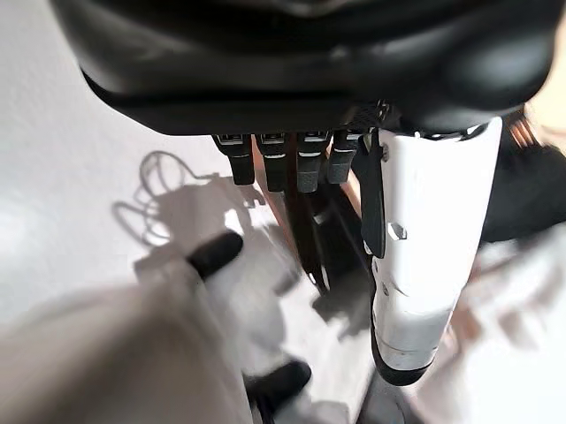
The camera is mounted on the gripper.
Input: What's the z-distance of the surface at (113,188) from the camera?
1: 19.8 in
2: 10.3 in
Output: 1
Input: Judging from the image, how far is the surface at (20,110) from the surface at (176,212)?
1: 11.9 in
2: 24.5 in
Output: 1
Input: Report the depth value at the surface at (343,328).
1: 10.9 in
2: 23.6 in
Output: 2
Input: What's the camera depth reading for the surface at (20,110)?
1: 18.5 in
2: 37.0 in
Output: 1
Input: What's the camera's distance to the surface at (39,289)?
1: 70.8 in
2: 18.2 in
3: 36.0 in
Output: 2
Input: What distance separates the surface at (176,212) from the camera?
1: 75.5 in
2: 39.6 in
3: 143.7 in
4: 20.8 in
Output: 4
